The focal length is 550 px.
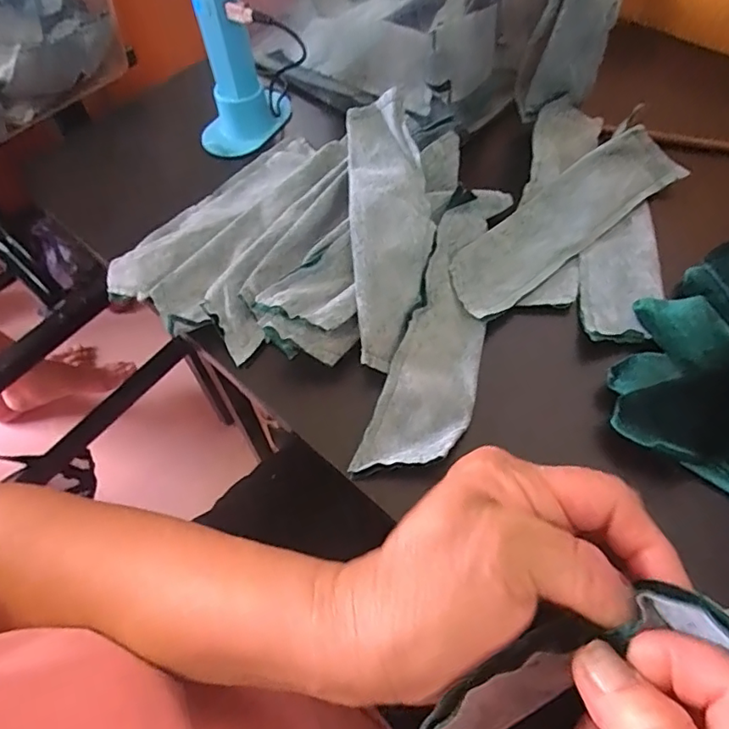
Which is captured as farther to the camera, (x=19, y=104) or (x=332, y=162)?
(x=19, y=104)

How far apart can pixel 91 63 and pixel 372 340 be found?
398 mm

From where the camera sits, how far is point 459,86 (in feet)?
1.259

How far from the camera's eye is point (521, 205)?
1.249 feet

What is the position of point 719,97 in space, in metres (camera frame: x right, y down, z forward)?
(0.336, -0.253, 0.520)

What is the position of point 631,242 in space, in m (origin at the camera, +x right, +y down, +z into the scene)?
(0.178, -0.082, 0.366)

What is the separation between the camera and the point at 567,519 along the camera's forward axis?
0.197 meters

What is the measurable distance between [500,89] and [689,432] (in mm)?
303

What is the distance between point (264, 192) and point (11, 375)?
446mm

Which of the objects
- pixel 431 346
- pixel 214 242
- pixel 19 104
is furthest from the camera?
pixel 19 104

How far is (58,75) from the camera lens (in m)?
0.478

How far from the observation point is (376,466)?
0.292 meters

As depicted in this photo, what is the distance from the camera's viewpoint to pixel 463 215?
361 mm

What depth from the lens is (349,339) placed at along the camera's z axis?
328 mm

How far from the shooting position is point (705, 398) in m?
0.284

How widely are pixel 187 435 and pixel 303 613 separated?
3.500 ft

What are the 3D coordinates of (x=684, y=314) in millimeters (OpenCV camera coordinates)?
(186, -29, 319)

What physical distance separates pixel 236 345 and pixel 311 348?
0.052 meters

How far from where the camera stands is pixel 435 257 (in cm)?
34.4

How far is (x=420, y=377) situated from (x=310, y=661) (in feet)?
0.530

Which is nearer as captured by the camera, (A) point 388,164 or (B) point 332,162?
(A) point 388,164

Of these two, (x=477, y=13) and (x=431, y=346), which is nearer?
(x=431, y=346)

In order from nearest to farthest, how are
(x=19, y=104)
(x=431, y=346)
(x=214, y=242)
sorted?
(x=431, y=346) < (x=214, y=242) < (x=19, y=104)
